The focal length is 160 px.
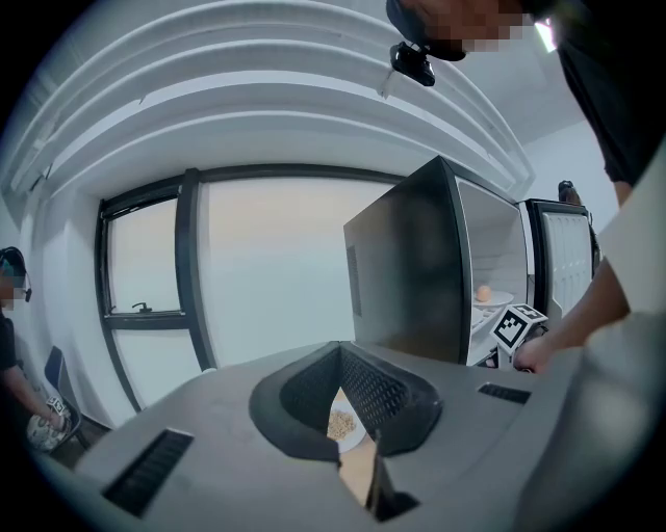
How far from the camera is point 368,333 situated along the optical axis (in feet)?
1.22

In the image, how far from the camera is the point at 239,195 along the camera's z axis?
0.82m

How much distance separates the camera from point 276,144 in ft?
2.24

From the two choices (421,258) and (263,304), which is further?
(263,304)

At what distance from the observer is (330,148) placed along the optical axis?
2.532 ft

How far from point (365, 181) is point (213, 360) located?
5.045 ft

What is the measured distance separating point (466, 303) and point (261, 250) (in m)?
0.91

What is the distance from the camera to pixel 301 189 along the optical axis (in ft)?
3.02

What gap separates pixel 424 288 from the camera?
19.9cm

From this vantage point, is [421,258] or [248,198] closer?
[421,258]

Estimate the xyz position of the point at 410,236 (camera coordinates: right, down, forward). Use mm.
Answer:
(109, -43, 214)

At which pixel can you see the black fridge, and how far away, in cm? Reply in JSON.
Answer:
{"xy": [401, 275], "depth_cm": 24.4}

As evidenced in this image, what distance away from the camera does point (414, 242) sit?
208mm

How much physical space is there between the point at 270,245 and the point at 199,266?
1.434ft

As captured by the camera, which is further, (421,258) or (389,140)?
(389,140)

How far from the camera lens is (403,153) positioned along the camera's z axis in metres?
0.84

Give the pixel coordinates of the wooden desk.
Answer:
(356, 477)

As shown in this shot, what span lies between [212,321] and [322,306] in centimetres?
65.4

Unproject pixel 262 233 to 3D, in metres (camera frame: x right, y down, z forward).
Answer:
(-0.418, -0.188, 0.849)
